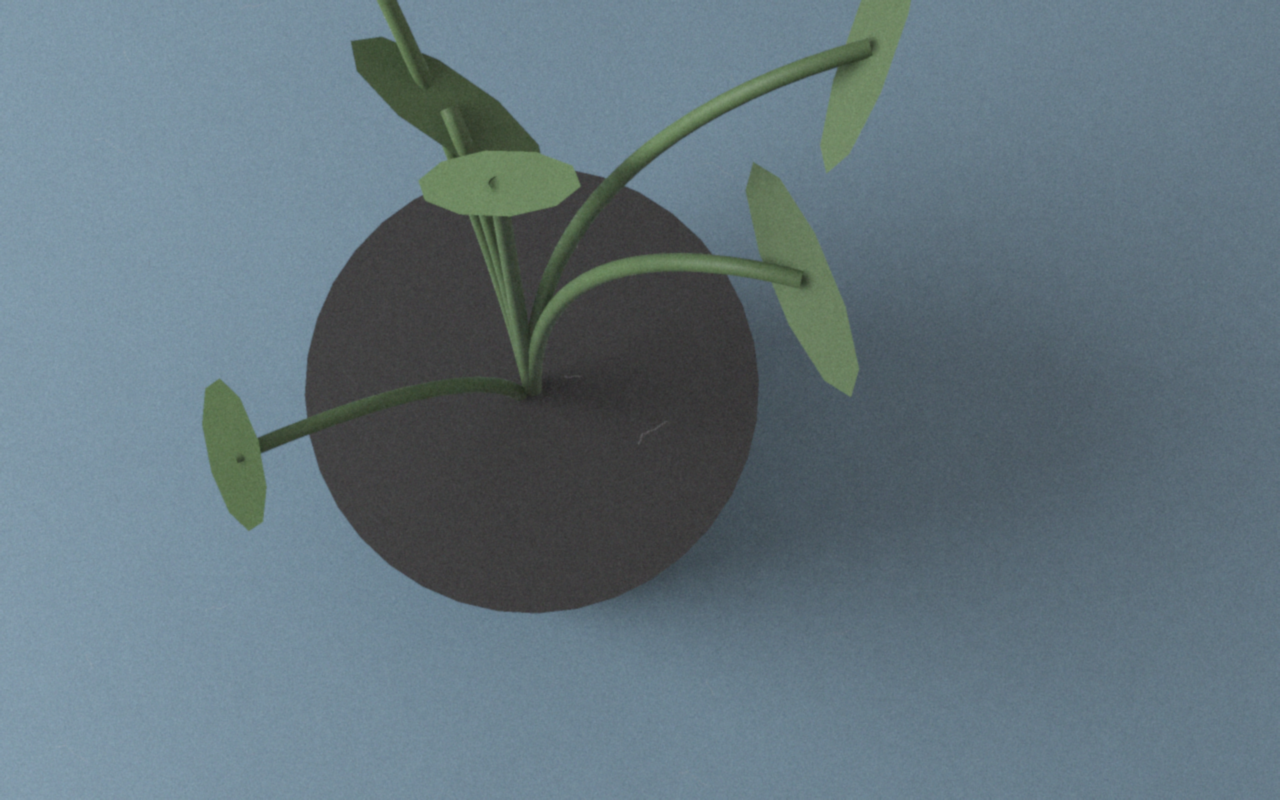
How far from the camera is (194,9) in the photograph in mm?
1363

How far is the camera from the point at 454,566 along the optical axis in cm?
122.9

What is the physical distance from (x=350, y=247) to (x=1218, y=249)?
9.54 inches

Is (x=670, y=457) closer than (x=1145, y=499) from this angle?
Yes

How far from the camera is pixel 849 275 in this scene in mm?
1348

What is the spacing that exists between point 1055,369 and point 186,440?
0.795 feet

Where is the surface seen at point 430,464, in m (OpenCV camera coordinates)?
(-0.054, 0.016, 1.233)

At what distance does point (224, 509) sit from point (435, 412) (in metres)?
0.12

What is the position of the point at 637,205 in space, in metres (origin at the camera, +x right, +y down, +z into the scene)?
(-0.001, -0.050, 1.245)

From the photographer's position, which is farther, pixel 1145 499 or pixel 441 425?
pixel 1145 499

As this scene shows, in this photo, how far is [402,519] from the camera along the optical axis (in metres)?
1.23

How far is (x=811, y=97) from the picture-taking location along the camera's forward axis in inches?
53.41

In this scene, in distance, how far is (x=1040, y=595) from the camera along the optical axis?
1.33m

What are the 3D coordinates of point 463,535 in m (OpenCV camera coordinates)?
(-0.045, 0.035, 1.230)

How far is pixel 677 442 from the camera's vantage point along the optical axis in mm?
1234

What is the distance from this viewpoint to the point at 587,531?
4.035 ft

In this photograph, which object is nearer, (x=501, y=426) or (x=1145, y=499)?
(x=501, y=426)

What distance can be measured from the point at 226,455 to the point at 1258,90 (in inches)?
13.83

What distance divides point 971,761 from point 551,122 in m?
0.21

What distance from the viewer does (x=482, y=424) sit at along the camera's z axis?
1235 millimetres

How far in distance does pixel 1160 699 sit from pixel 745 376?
0.17m
